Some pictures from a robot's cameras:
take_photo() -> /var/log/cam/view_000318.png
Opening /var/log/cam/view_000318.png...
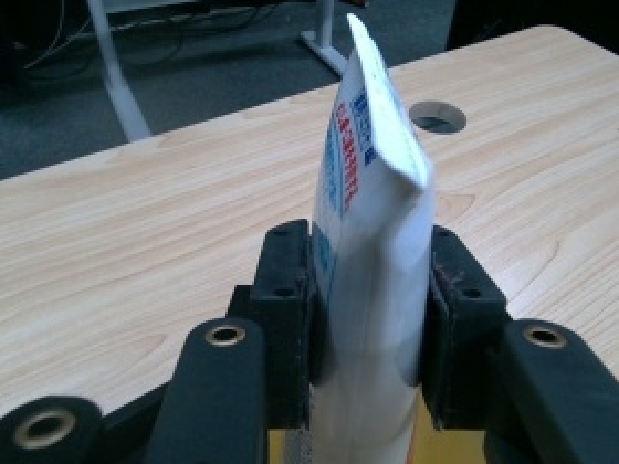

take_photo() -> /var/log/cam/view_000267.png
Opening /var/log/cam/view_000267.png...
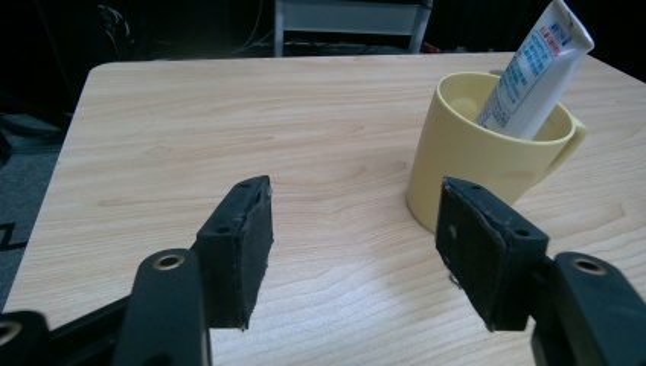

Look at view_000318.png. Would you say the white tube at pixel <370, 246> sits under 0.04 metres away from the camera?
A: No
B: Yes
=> A
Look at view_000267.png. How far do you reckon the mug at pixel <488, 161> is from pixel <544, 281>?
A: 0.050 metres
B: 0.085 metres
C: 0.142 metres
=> C
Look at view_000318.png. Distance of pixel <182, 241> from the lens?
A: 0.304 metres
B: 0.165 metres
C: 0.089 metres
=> A
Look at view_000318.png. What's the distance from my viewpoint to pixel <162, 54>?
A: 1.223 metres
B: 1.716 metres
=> B
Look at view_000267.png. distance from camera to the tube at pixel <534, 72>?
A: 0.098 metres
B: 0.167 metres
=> B
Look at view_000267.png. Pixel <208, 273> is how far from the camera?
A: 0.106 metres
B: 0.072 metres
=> B
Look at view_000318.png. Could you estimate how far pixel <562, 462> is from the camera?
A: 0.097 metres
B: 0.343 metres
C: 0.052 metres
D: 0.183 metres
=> C
